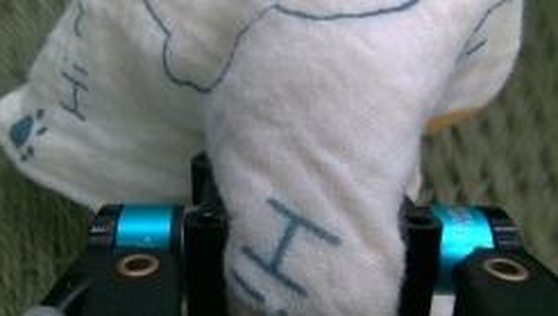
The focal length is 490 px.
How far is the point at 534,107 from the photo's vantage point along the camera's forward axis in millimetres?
171

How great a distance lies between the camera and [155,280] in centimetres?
6.8

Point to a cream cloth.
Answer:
[307,96]

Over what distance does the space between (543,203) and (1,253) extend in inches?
6.72

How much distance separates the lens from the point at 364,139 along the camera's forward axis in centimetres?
7.6

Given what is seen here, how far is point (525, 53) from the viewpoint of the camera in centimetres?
17.8

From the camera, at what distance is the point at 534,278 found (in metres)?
0.07

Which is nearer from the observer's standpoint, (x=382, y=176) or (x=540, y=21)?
(x=382, y=176)

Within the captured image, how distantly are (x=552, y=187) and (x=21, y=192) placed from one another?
17.1 centimetres

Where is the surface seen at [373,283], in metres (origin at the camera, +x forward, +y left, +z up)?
(0.075, -0.014, -0.019)

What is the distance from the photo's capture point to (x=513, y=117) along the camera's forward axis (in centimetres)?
16.9

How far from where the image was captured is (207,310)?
0.266ft

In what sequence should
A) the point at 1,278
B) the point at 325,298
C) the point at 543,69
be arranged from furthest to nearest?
the point at 543,69 > the point at 1,278 > the point at 325,298

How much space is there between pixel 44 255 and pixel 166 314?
10.7cm

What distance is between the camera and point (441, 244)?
8.2 centimetres

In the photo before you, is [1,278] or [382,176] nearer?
[382,176]

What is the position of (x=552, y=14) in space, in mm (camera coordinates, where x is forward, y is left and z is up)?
(184, -98, 51)

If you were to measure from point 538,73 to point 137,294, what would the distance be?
16.1cm
